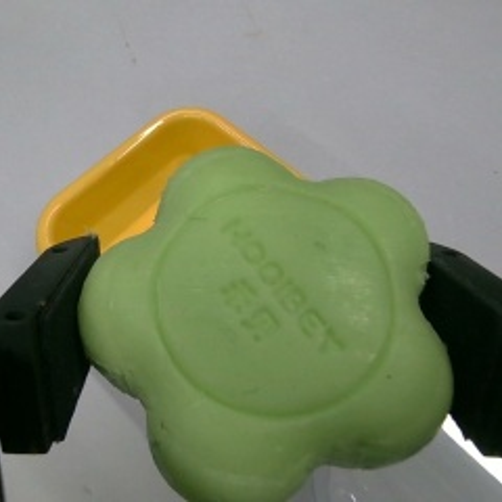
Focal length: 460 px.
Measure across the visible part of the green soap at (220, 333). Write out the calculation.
True size ≈ 5.8 cm
Opposite edges: (103, 374), (426, 264)
Size in the image = √((426 - 103)² + (374 - 264)²) = 341 px
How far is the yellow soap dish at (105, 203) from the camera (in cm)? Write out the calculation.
True size ≈ 9.1 cm
Opposite edges: (38, 239), (233, 125)
Size in the image = √((233 - 38)² + (239 - 125)²) = 226 px
Depth = focal length × true size / size in the image = 460 × 9.1 / 226 = 18.5 cm
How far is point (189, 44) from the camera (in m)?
0.27
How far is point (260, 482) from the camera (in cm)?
6.3
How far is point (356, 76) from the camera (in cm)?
24.8
